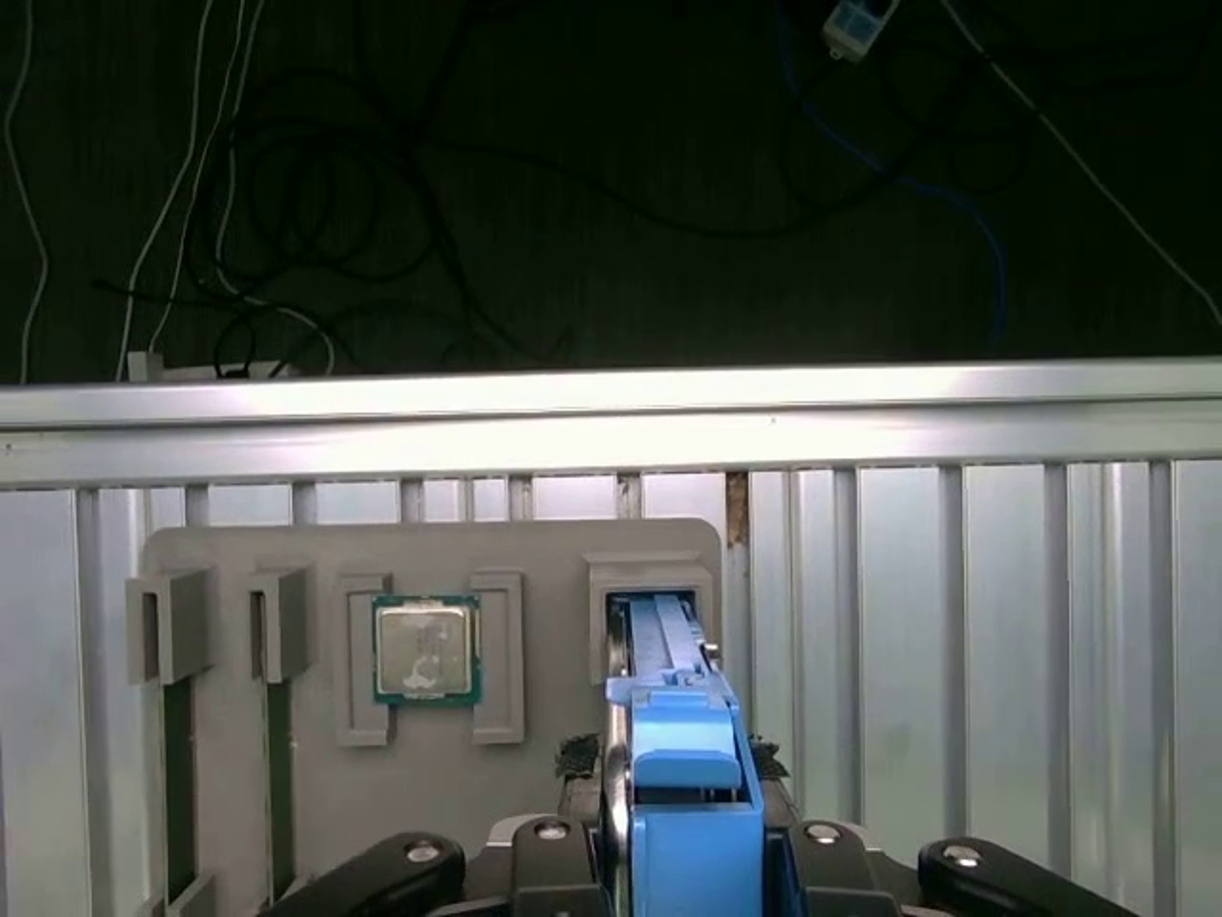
### Could you tell me the width of the processor chip?
1: 3.4 cm
2: 2.2 cm
1

### Please report the distance between the lens and the grey plastic holder tray.
1: 51.1 cm
2: 183.9 cm
3: 96.9 cm
4: 26.9 cm
4

